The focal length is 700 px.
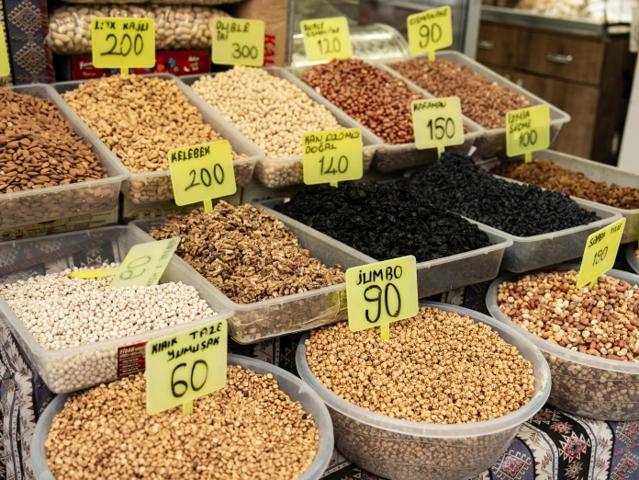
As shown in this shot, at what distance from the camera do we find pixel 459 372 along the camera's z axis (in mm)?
1459

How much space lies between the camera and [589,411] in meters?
1.60

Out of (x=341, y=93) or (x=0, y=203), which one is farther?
(x=341, y=93)

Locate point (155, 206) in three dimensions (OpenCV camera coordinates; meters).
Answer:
(-0.43, -0.09, 1.83)

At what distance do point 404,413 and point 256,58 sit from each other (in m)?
1.39

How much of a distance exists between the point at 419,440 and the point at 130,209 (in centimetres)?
96

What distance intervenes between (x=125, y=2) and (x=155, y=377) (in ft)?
4.25

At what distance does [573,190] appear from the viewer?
2.23 metres

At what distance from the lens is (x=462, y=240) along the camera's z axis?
1734mm

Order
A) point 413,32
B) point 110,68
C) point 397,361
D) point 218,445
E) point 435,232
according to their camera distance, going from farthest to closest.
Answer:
point 413,32
point 110,68
point 435,232
point 397,361
point 218,445

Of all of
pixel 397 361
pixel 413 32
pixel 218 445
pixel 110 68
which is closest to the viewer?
pixel 218 445

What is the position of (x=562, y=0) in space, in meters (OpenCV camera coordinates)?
(1.71, -1.69, 4.93)

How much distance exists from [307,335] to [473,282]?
465 mm

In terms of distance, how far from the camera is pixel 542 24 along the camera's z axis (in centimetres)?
492

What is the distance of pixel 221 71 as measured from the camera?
2.36 meters

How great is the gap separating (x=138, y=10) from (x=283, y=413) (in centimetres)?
133

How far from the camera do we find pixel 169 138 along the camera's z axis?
6.08 ft

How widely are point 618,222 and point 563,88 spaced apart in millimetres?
3352

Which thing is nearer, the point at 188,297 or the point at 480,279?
the point at 188,297

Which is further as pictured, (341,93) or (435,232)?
(341,93)

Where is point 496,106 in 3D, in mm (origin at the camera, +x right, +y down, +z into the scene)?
(623, -471, 2462)

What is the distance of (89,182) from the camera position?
1.58m

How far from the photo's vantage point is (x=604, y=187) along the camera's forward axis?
2.26 metres
